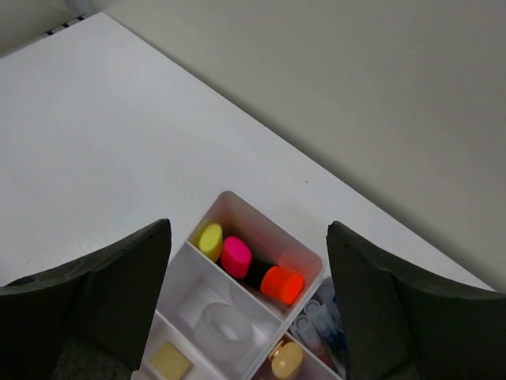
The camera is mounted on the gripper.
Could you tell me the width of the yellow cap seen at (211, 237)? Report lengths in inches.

about 0.7 inches

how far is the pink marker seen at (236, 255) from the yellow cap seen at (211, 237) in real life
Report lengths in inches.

about 0.9 inches

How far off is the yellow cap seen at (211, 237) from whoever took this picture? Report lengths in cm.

about 24.1 centimeters

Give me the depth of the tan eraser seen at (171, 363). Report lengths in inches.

about 11.0 inches

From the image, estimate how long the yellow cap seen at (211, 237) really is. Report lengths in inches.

about 1.1 inches

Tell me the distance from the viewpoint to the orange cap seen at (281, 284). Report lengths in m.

about 0.252 meters

